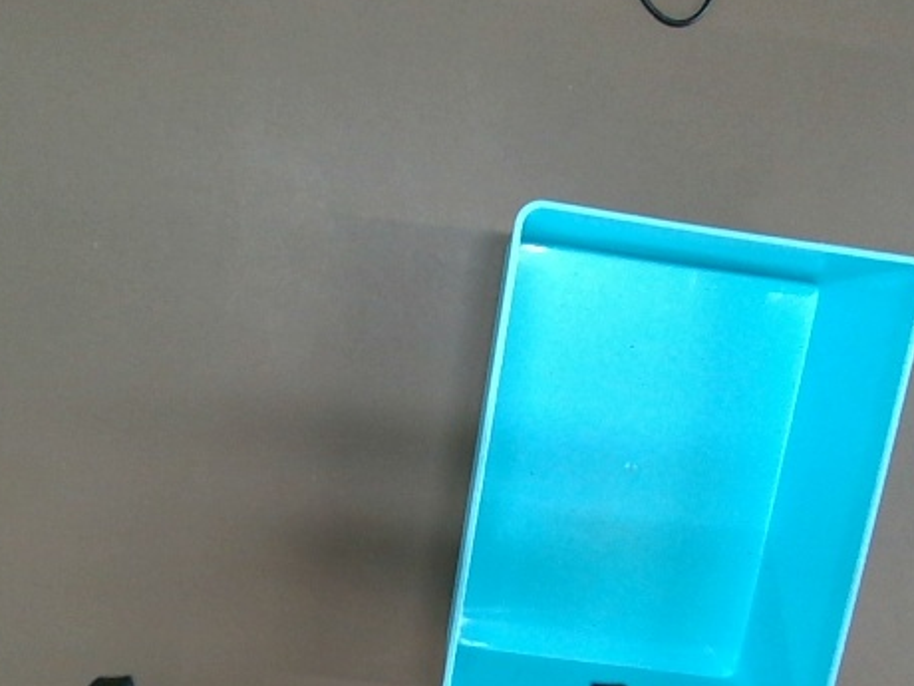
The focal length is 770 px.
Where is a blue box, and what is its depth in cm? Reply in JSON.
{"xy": [696, 394], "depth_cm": 53.9}
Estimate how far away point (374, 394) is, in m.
0.537
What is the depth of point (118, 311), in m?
0.527
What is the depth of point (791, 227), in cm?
52.3
